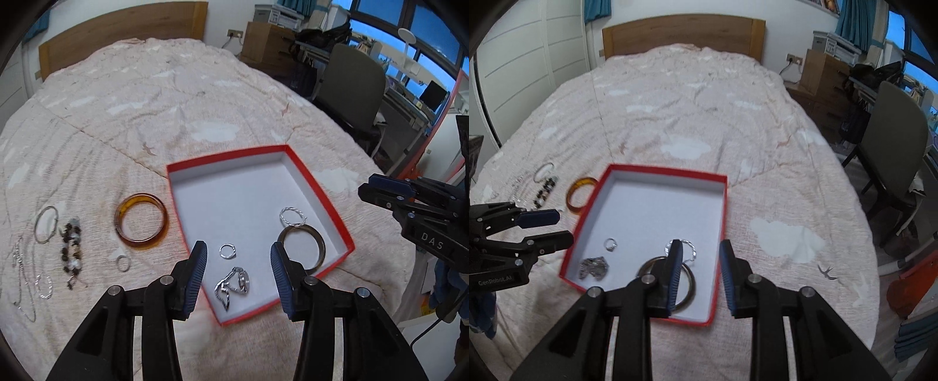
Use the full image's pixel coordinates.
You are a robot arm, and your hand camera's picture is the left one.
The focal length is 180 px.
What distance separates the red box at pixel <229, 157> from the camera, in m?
0.262 metres
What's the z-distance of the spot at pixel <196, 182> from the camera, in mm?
260 millimetres
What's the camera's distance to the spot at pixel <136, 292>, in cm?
6.9 centimetres
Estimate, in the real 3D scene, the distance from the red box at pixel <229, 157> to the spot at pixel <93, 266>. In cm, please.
24.4 centimetres
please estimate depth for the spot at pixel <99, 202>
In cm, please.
20.5 centimetres
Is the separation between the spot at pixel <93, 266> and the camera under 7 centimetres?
no
